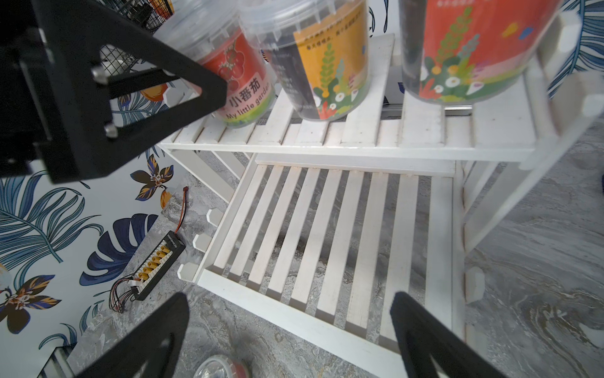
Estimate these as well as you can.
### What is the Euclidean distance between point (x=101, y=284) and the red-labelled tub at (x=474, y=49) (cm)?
80.5 centimeters

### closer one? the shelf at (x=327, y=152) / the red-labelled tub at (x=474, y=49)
the red-labelled tub

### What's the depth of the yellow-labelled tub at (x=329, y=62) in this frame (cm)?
10.6 centimeters

